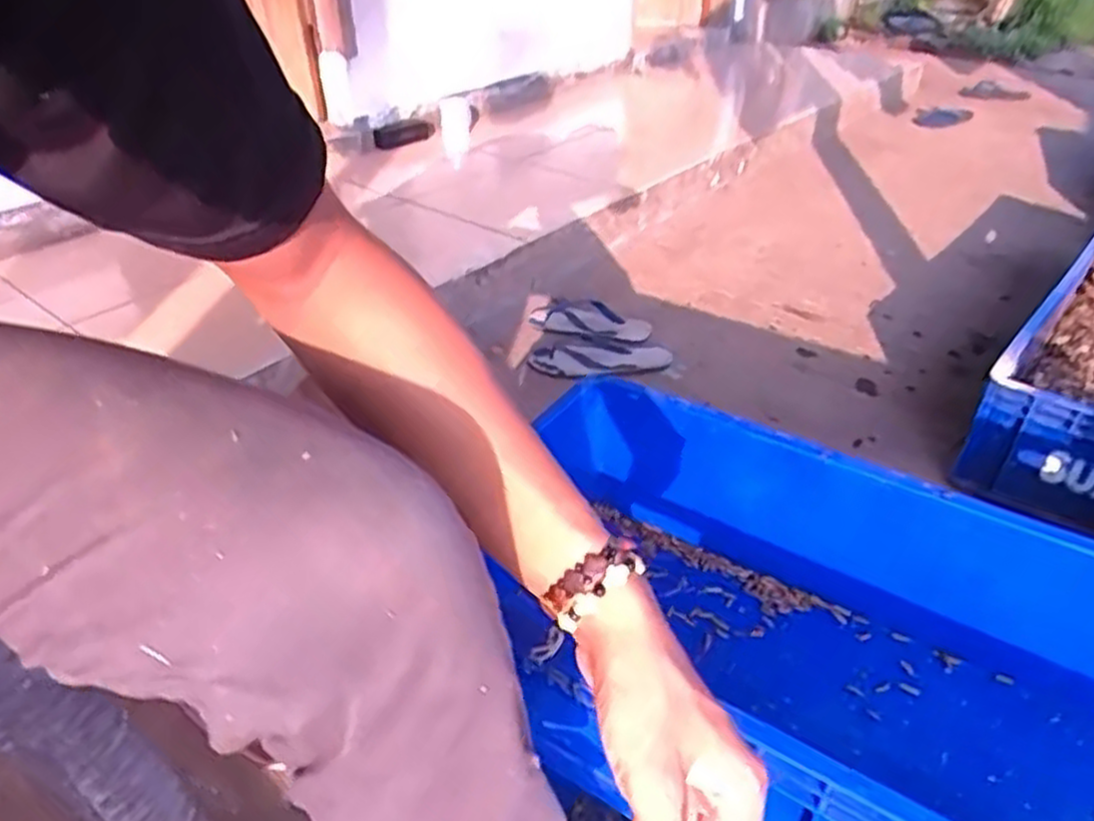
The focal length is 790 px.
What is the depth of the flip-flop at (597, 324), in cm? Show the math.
Endpoints: (530, 312), (652, 328)
Real span ≈ 25.0 cm
Span in the image = √((652 − 530)² + (328 − 312)²) = 123 px
Distance = focal length × real span / span in the image = 790 × 25.0 / 123 = 160.6 cm
